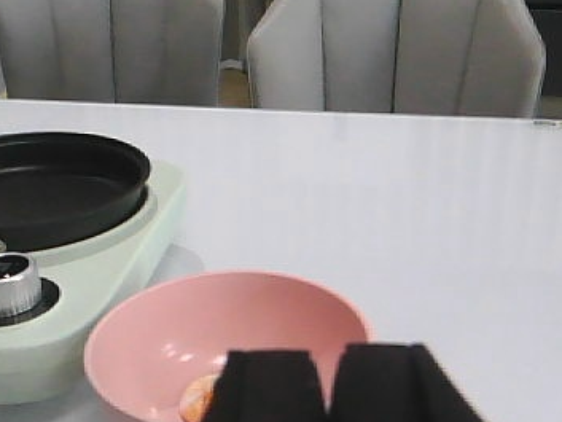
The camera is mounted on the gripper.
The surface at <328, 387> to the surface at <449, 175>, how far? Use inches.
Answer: ~14.8 inches
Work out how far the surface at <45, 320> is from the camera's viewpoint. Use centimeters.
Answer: ~38.6 centimeters
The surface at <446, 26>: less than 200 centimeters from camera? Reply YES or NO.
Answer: YES
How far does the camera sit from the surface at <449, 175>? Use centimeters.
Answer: ~72.6 centimeters
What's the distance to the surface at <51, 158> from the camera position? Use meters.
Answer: ~0.578 meters
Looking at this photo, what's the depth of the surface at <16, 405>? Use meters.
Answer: ~0.424 meters
